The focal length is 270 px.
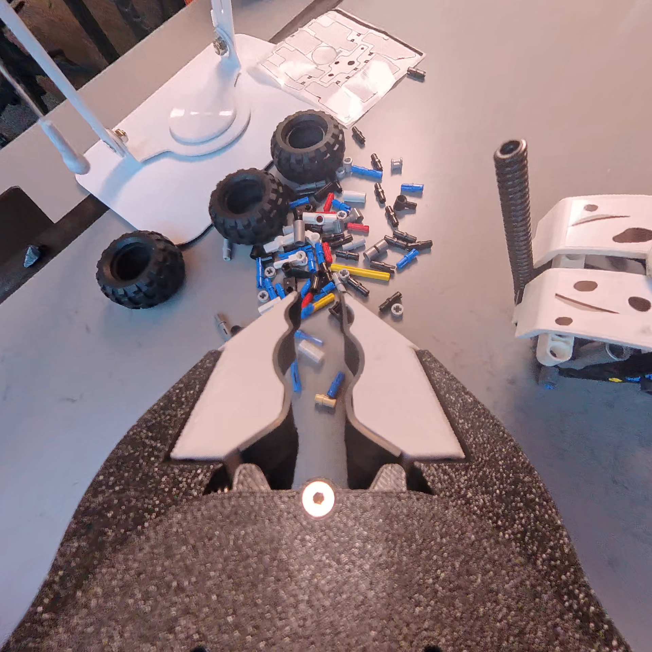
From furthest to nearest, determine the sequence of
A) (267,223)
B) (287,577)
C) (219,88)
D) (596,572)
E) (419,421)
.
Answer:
(219,88), (267,223), (596,572), (419,421), (287,577)

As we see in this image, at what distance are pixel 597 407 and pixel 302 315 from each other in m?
0.166

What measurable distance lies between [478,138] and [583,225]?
0.497 feet

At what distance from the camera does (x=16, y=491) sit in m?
0.167

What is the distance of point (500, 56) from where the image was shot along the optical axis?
0.229 meters

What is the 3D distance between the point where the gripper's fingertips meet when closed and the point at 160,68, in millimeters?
344

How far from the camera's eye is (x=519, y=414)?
145mm

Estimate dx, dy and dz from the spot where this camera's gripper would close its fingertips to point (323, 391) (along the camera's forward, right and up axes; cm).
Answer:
(1.0, -0.1, -5.3)

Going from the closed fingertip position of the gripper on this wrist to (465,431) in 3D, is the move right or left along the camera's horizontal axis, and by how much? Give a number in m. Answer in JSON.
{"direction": "right", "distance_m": 0.035}

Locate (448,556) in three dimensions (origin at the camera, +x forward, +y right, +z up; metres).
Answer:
(0.045, 0.020, -0.038)

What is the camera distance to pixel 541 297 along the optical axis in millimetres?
98

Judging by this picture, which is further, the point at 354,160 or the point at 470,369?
the point at 354,160

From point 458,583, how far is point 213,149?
29.1 centimetres

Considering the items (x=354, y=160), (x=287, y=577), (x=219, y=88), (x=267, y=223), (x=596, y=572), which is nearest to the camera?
(x=287, y=577)

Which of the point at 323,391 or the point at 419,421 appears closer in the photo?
the point at 419,421

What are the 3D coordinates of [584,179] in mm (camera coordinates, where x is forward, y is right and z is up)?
(182, 172, 98)

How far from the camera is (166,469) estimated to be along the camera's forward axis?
6.0cm

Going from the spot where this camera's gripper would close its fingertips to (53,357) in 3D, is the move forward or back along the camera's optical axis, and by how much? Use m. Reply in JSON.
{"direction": "forward", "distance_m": 0.043}

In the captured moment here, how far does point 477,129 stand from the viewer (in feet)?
0.685

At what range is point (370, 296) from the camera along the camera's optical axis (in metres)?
0.178

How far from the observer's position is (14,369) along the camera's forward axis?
19.6 cm

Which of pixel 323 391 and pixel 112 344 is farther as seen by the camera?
pixel 112 344

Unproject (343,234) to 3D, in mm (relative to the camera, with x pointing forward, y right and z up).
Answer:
(191, 12, 64)

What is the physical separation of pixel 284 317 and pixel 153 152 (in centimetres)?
23.6

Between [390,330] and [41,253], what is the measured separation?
0.979 ft

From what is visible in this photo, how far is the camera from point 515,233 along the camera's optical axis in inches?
3.59

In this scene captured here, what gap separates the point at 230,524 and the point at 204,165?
0.265 meters
